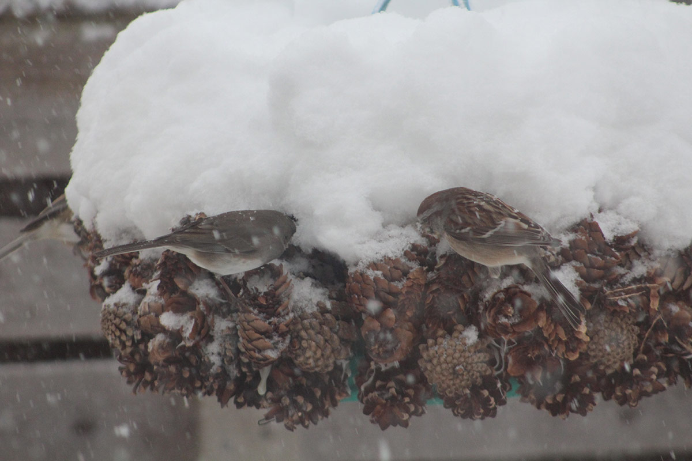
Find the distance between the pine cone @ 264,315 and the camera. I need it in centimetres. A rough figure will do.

43 centimetres

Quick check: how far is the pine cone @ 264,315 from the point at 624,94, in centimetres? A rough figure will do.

29 centimetres

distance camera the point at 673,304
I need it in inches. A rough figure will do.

17 inches

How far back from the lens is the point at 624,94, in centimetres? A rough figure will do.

45 centimetres

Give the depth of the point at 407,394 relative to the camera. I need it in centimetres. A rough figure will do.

45 centimetres

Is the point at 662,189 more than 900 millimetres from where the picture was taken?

no

